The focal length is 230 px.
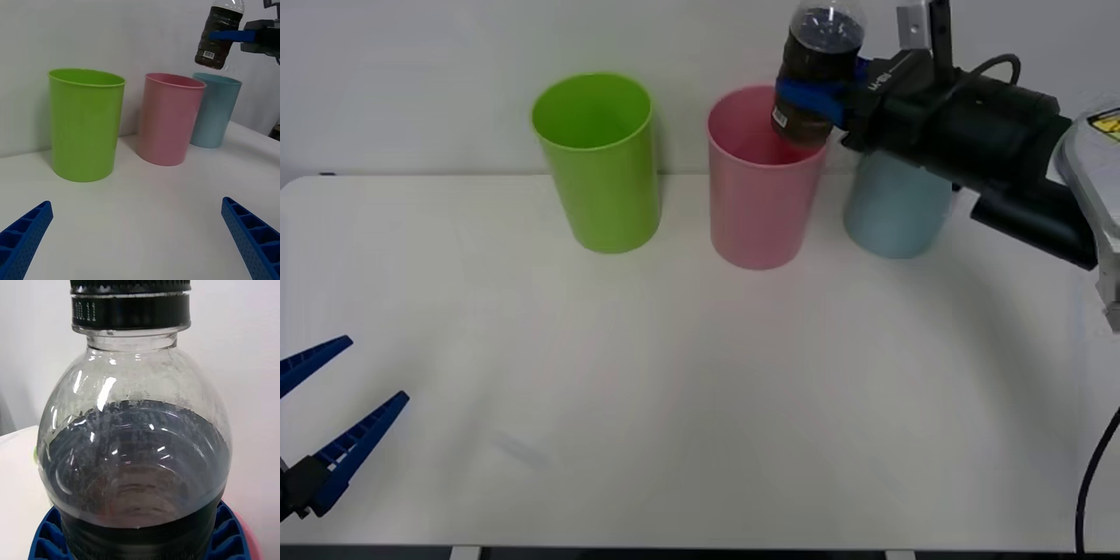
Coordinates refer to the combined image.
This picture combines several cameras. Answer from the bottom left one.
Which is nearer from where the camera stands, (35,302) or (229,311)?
(229,311)

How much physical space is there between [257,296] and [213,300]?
49 mm

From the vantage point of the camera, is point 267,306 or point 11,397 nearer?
point 267,306

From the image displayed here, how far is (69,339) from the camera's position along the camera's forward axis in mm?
537

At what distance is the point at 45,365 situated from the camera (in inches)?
27.26

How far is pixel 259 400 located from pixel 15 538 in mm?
536

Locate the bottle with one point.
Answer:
[137, 465]

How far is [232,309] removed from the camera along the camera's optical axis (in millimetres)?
252

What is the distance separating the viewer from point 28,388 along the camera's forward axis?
88.7 cm

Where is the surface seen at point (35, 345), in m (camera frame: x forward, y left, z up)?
(0.702, 0.324, 0.230)

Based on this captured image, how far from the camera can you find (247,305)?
0.24 metres

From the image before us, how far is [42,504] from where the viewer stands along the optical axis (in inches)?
22.35

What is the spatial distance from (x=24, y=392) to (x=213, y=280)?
0.88 meters

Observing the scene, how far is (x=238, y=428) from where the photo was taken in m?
0.29

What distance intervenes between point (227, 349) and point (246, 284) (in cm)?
6.7

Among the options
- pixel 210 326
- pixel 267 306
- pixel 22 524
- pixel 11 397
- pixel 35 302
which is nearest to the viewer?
pixel 267 306

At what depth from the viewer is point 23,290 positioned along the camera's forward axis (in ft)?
2.08

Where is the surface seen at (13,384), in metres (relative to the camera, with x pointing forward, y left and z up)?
(1.011, 0.564, 0.158)
